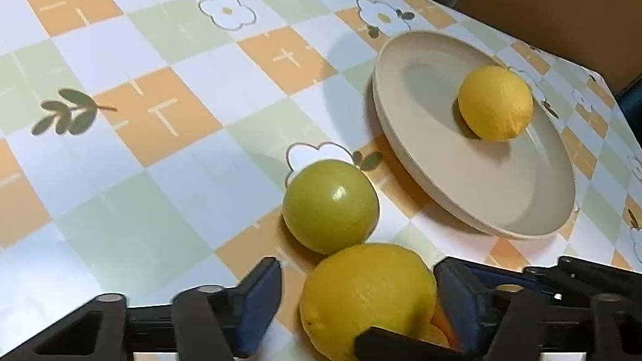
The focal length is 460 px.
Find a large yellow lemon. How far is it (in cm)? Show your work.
Pixel: (496, 106)
Edges: (467, 75), (522, 130)
Size in pixels = √((522 - 467)² + (130 - 75)²) = 78 px
True size ≈ 6.0 cm
Distance = focal length · true size / size in pixels = 460 · 6.0 / 78 = 35.4 cm
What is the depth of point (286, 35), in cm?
33.1
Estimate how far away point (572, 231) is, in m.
0.36
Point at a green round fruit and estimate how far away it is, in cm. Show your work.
Pixel: (330, 209)
Edges: (284, 221), (374, 189)
Size in pixels = √((374 - 284)² + (221 - 189)²) = 96 px
True size ≈ 4.6 cm
Distance = focal length · true size / size in pixels = 460 · 4.6 / 96 = 22.0 cm
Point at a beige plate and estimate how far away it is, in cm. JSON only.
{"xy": [514, 189], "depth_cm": 34.9}
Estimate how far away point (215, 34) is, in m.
0.29
